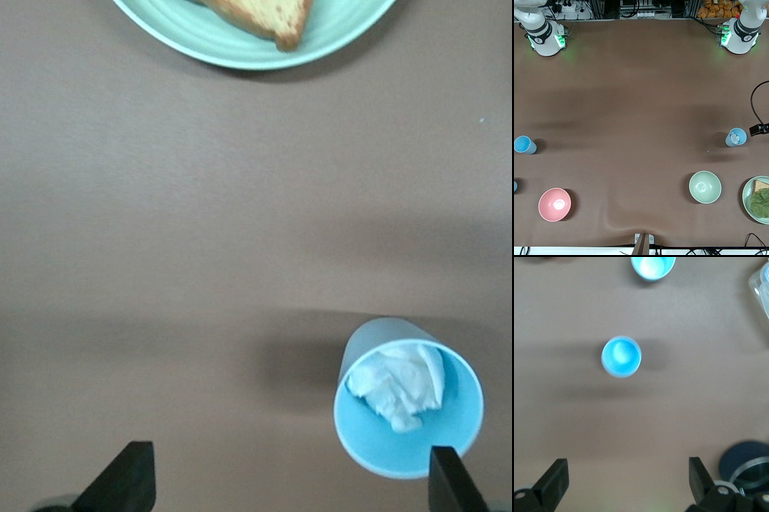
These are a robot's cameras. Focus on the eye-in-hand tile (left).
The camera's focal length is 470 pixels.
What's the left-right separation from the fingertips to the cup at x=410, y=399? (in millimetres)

right 64 mm

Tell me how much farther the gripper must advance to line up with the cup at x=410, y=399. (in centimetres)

12.0 cm

